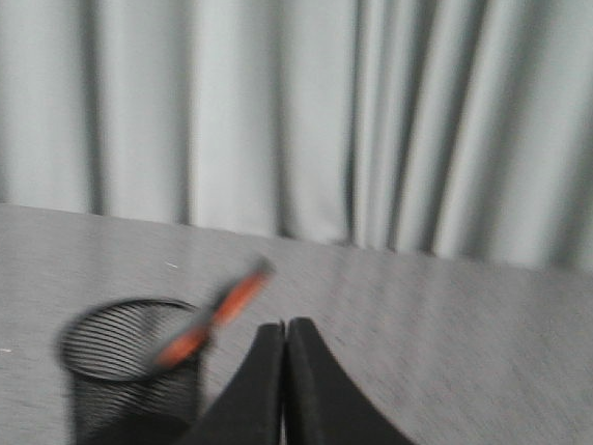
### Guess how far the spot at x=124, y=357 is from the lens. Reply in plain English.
The spot at x=124, y=357 has a depth from the camera of 339 mm.

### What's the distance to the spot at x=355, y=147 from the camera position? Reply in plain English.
The camera is separated from the spot at x=355, y=147 by 721 mm.

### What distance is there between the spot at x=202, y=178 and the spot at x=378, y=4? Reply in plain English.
In the real scene, the spot at x=202, y=178 and the spot at x=378, y=4 are separated by 330 mm, point to point.

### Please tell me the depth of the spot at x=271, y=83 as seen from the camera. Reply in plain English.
In this image, the depth of the spot at x=271, y=83 is roughly 685 mm.

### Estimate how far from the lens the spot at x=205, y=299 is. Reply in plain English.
In camera coordinates, the spot at x=205, y=299 has a depth of 547 mm.

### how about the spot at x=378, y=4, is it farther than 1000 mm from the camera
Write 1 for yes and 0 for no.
0

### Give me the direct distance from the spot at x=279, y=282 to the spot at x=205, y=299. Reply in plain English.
Going straight from the spot at x=279, y=282 to the spot at x=205, y=299 covers 93 mm.

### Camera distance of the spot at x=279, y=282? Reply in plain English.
The photo places the spot at x=279, y=282 at a depth of 597 mm.

